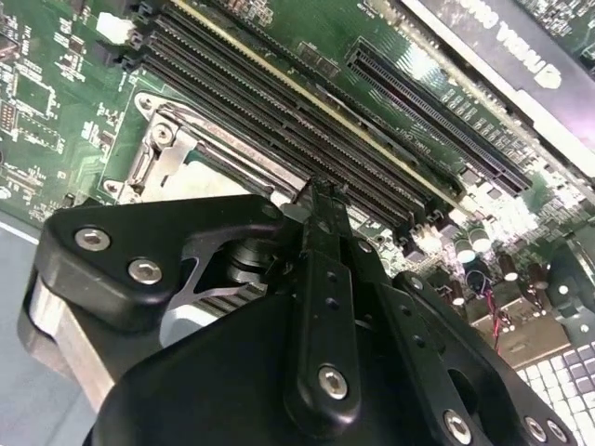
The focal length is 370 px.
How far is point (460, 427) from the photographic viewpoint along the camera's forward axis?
0.209ft

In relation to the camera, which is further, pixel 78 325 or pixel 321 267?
pixel 321 267

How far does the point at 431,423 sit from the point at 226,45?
0.132 metres

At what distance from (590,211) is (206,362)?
177 mm

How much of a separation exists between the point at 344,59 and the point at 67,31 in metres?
0.108

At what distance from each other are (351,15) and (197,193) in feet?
0.329

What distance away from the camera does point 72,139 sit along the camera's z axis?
0.572 ft

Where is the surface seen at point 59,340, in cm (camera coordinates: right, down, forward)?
(-4.7, 2.4, 7.2)

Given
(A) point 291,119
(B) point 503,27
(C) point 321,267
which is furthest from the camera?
(A) point 291,119

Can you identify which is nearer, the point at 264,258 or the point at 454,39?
the point at 454,39

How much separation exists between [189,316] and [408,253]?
0.499 ft

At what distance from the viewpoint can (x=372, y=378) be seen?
0.076m

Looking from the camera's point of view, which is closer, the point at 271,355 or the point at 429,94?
the point at 271,355

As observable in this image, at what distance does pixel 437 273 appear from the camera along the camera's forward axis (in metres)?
0.195

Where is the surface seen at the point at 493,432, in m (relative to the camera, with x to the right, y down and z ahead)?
(0.043, 0.046, 0.080)

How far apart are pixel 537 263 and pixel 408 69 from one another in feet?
0.393

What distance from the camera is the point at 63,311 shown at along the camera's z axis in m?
0.069

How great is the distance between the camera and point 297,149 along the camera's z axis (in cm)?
15.9

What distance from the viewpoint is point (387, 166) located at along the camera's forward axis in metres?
0.157

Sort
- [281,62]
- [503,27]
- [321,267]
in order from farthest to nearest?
[281,62] → [321,267] → [503,27]

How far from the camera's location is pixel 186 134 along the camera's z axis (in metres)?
0.158

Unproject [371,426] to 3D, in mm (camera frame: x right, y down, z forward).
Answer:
(13, 36, 65)

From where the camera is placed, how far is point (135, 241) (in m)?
0.075
